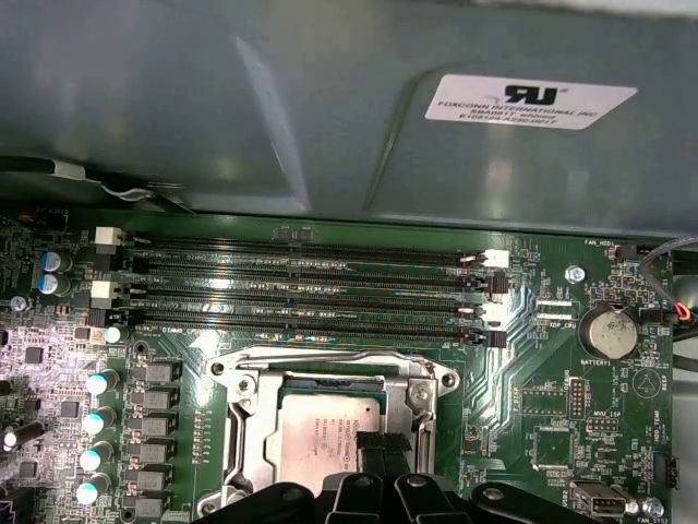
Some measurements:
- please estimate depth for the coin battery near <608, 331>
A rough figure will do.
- 175 millimeters
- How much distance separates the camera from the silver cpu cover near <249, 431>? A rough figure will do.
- 168 millimeters
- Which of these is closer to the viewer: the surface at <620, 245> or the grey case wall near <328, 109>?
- The grey case wall near <328, 109>
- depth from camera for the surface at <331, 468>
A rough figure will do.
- 166 millimeters
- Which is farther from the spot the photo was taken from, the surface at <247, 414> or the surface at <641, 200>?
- The surface at <247, 414>
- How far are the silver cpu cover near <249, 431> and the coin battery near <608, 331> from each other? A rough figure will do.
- 150 millimeters
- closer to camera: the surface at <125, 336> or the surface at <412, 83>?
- The surface at <412, 83>
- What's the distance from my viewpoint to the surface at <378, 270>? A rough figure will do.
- 177 millimeters
